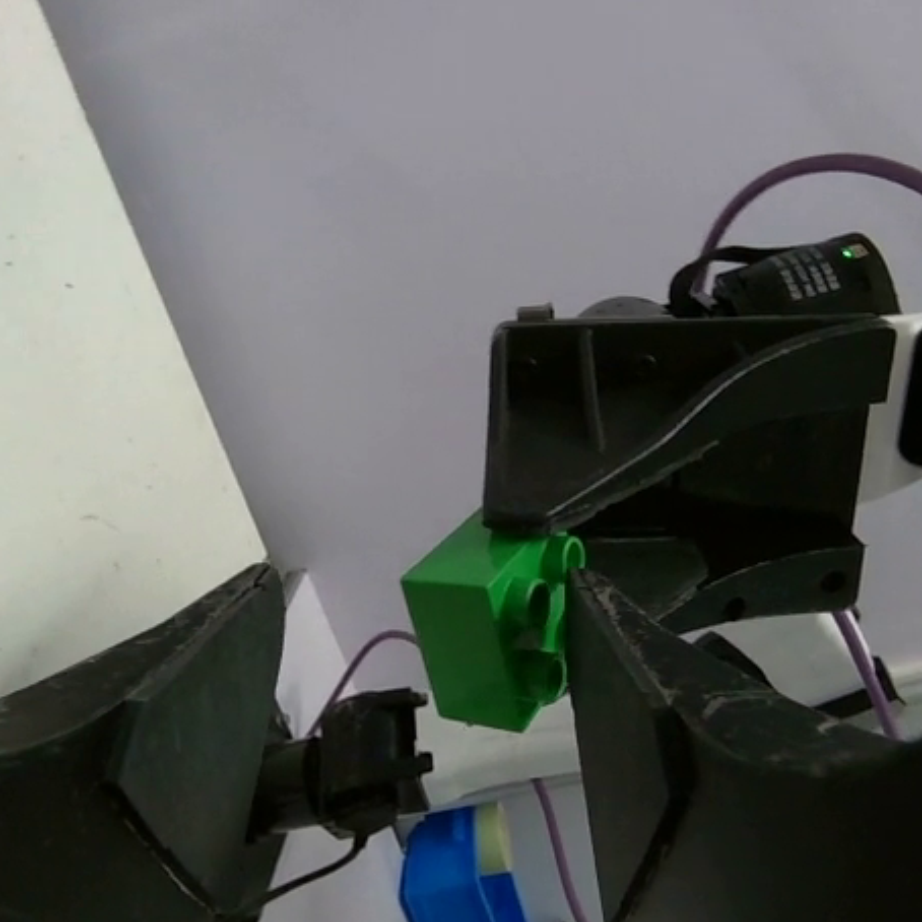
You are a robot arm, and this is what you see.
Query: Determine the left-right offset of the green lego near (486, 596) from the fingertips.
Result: 0.012 metres right
